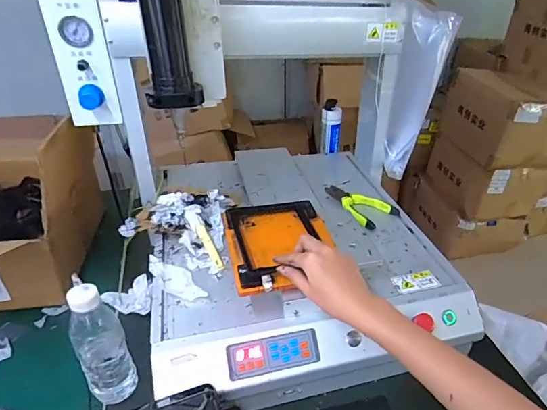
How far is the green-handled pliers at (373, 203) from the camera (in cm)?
81.1
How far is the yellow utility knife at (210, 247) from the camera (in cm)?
66.0
